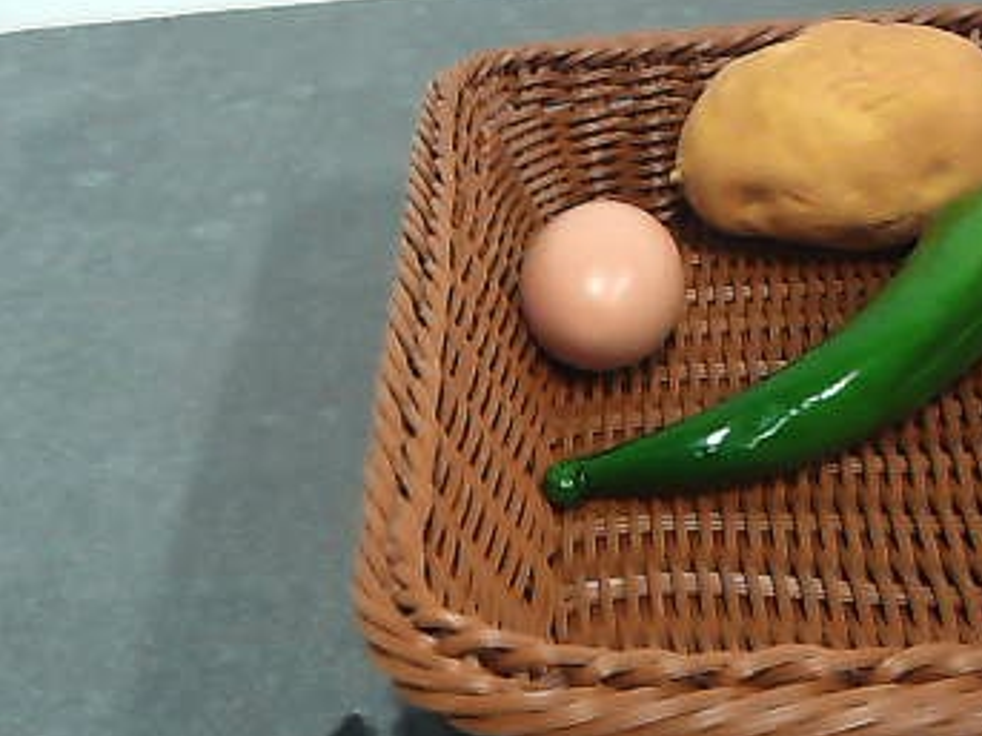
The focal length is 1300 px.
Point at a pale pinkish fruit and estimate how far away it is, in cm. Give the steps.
Position in the image: (599, 287)
Edge pixels: (602, 201), (602, 370)
Apparent size = 370 - 201 = 169 px
Actual size ~ 4.6 cm
Depth = focal length * actual size / apparent size = 1300 * 4.6 / 169 = 35.4 cm
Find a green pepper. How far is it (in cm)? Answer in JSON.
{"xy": [820, 376], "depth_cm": 30.4}
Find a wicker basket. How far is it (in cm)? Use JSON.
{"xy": [820, 683], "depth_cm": 19.7}
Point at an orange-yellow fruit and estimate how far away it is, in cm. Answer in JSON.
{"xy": [848, 133], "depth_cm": 35.6}
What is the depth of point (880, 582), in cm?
28.2
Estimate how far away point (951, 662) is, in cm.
19.4
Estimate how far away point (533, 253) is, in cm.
34.4
